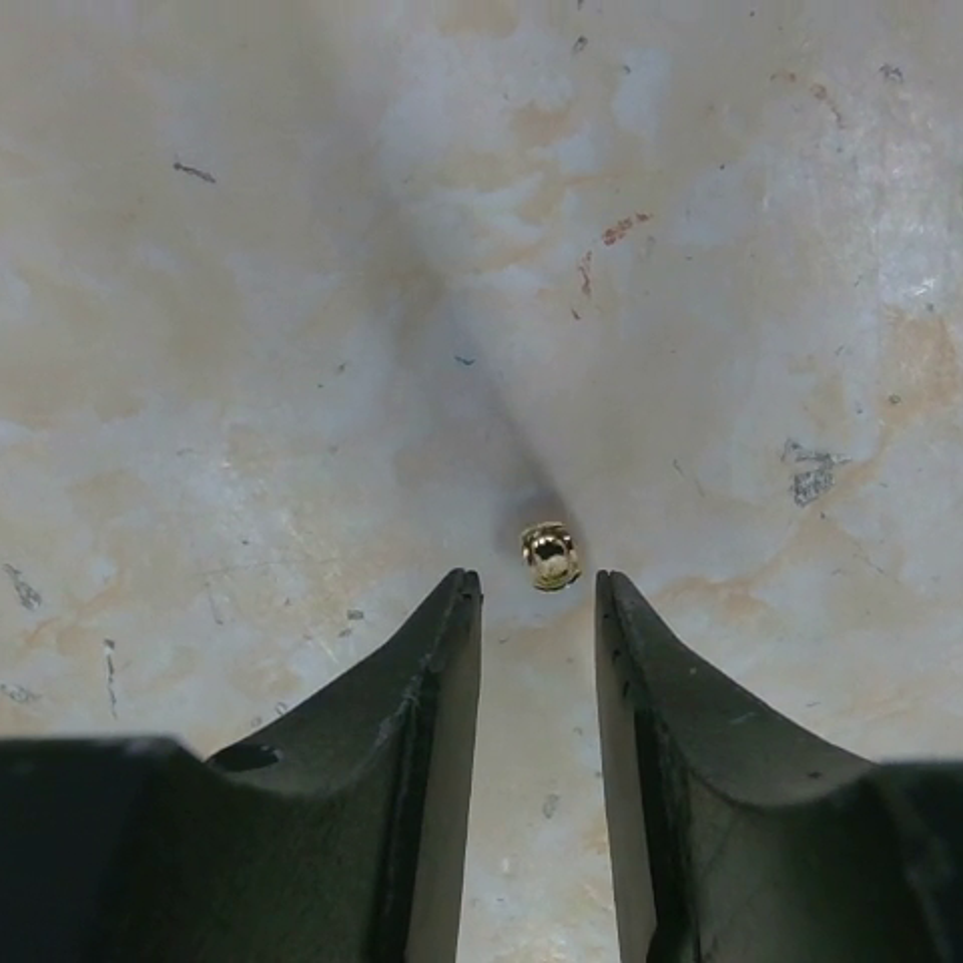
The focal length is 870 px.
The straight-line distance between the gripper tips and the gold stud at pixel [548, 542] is 1.5 centimetres.
